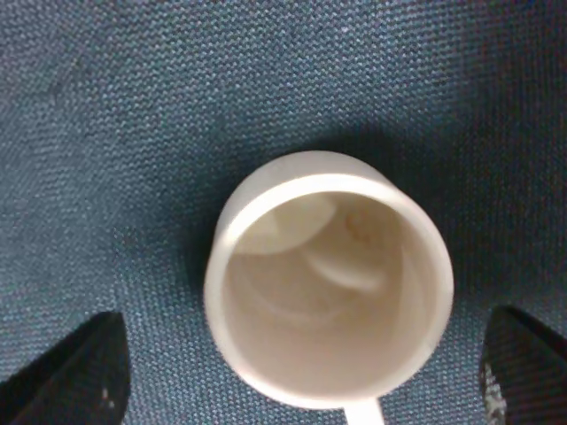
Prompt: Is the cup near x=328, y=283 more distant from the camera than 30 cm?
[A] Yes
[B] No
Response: B

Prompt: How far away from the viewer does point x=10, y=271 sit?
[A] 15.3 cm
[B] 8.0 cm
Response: A

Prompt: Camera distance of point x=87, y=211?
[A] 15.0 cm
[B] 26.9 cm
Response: A

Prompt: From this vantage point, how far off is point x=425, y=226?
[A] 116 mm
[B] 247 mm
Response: A

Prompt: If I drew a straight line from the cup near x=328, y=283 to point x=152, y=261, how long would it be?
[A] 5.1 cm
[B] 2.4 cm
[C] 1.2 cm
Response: A

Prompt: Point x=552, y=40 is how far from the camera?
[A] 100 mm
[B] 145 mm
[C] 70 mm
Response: B

